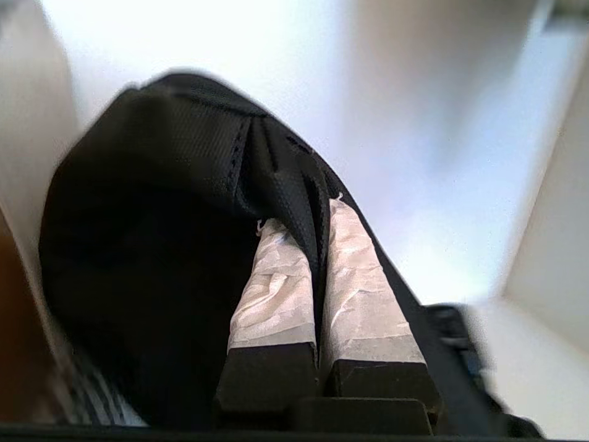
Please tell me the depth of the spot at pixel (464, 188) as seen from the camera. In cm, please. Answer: It's 61.0 cm away.
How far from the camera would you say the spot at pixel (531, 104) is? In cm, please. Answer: 59.3 cm from the camera.
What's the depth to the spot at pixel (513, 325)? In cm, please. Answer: That's 65.2 cm.
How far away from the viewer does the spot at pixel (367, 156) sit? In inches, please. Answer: 20.8 in, roughly.
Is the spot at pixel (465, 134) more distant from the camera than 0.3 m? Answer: Yes
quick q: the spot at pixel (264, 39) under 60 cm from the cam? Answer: Yes
